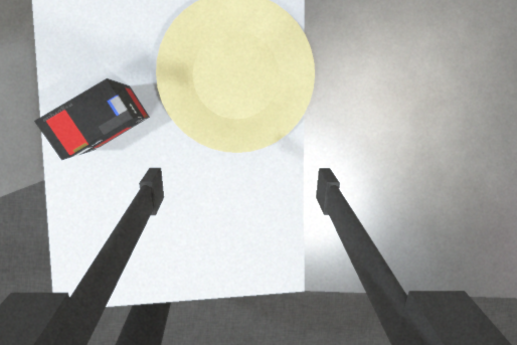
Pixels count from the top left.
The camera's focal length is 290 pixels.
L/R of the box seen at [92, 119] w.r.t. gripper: Left
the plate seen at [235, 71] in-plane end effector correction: Left by 0.5 centimeters, up by 3.2 centimeters
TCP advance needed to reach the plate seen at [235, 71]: 22.6 centimeters
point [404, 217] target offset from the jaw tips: Right by 23.2 centimeters, down by 16.8 centimeters, forward by 20.0 centimeters
